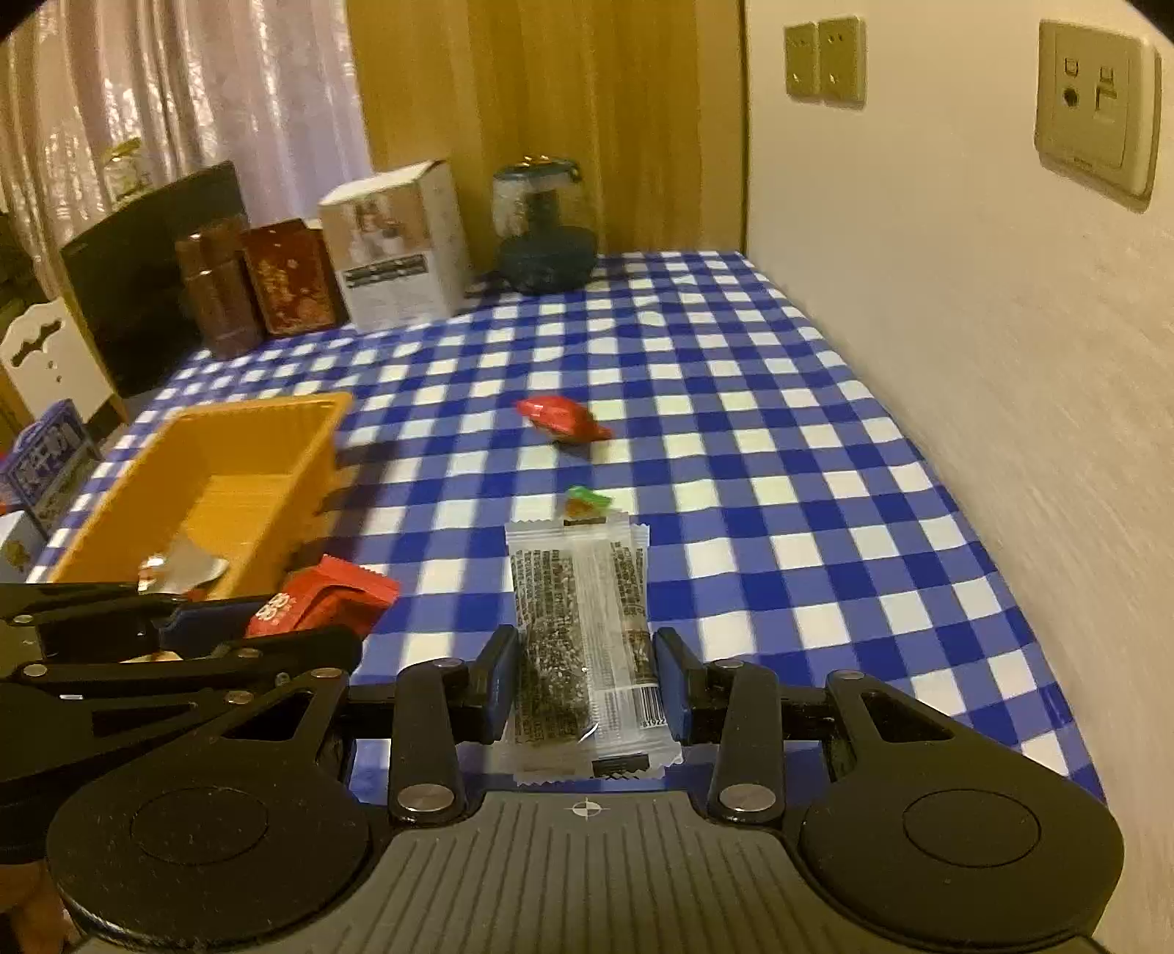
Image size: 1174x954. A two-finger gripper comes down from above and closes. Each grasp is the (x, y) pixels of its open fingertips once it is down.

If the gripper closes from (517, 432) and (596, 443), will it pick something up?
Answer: Yes

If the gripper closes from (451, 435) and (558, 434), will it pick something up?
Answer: No

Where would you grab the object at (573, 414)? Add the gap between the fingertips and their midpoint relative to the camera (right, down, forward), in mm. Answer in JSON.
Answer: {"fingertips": [[515, 436], [608, 432]], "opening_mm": 71, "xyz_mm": [-17, -55, 408]}

